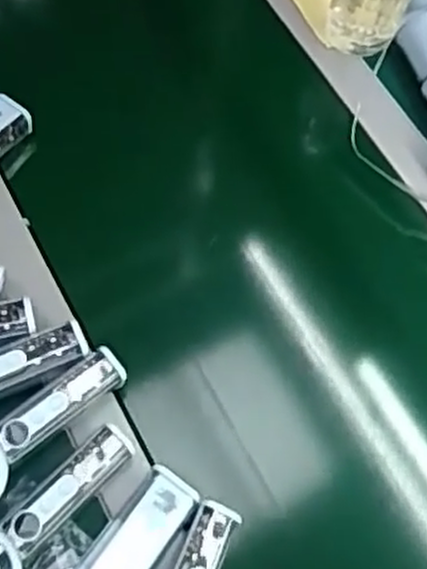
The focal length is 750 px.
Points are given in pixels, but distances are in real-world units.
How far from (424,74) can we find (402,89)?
0.079 ft

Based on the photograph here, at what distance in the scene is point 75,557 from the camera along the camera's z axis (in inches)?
20.20

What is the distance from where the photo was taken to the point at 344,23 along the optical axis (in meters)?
0.68

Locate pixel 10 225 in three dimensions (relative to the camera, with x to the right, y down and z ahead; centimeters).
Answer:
(-16.8, -4.9, 60.8)

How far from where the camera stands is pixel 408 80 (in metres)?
0.67

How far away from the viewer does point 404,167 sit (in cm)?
64.3

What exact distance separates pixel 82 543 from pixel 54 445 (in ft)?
0.23

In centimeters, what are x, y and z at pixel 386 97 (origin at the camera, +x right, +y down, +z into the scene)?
(15.5, -16.8, 66.6)

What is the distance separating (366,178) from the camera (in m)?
0.70

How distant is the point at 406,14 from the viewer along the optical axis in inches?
25.69

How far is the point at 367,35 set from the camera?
681mm

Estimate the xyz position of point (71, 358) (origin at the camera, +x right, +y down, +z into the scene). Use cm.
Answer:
(-10.3, 5.3, 54.1)

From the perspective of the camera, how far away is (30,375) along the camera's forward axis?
532 millimetres

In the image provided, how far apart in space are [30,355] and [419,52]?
42.2cm

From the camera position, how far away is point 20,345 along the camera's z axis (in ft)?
1.74
